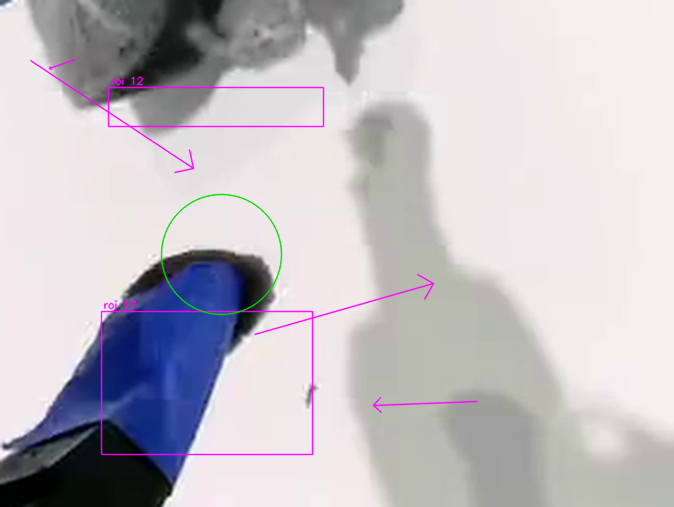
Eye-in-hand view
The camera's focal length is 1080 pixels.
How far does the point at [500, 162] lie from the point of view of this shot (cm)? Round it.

22 centimetres

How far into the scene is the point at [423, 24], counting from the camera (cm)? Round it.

23 centimetres

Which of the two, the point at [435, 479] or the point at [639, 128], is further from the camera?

the point at [435, 479]

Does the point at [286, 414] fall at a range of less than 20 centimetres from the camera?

no

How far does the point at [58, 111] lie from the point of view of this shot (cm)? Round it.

28 centimetres

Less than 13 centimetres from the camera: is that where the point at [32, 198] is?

no

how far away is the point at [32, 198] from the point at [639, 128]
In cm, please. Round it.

16 centimetres

